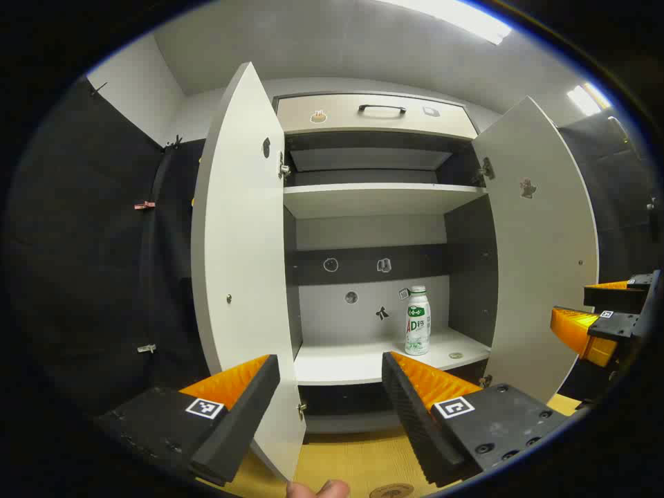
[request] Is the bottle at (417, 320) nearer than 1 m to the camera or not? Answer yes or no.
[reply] yes
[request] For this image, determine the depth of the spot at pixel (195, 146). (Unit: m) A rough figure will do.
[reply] 0.92 m
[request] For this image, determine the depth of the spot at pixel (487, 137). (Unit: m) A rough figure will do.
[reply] 0.38 m
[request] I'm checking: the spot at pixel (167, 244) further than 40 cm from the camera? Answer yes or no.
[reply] yes
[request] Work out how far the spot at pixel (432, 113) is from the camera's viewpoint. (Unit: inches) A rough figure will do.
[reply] 17 in
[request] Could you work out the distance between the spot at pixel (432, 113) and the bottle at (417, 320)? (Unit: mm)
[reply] 623 mm
